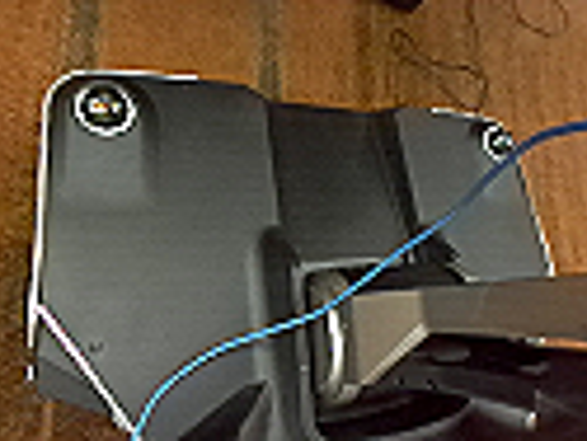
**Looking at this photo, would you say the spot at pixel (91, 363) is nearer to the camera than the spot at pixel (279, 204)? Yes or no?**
Yes.

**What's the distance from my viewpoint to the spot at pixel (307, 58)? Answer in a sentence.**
The spot at pixel (307, 58) sits about 88.1 cm away.

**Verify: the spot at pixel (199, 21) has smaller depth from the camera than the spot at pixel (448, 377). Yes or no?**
No.

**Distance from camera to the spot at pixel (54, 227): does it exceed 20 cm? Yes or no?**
Yes.

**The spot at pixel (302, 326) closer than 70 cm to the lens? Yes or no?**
Yes.

